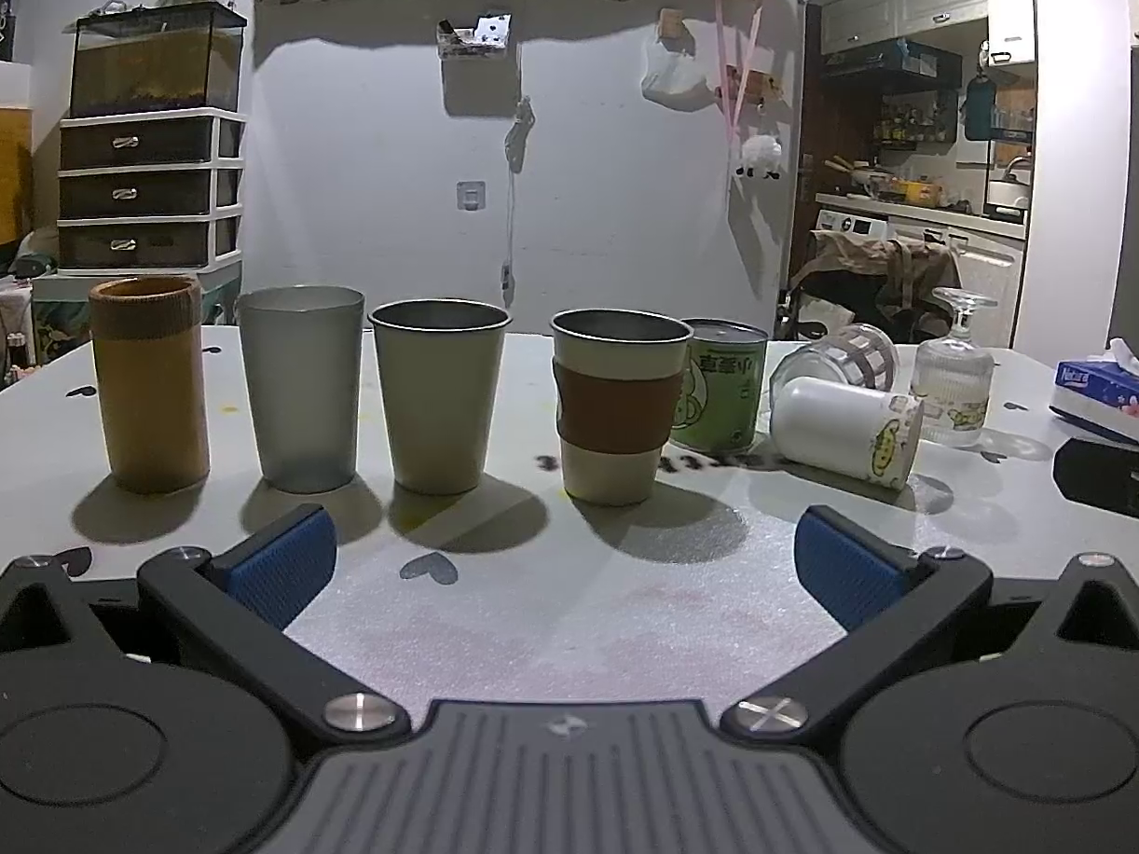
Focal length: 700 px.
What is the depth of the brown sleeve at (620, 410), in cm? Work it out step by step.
Actual size ≈ 6.3 cm
Edges: (560, 406), (673, 415)
Size in the image = √((673 − 560)² + (415 − 406)²) = 113 px
Depth = focal length × actual size / size in the image = 700 × 6.3 / 113 = 39.0 cm
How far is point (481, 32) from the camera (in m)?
1.20
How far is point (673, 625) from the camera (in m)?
0.29
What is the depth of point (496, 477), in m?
0.43
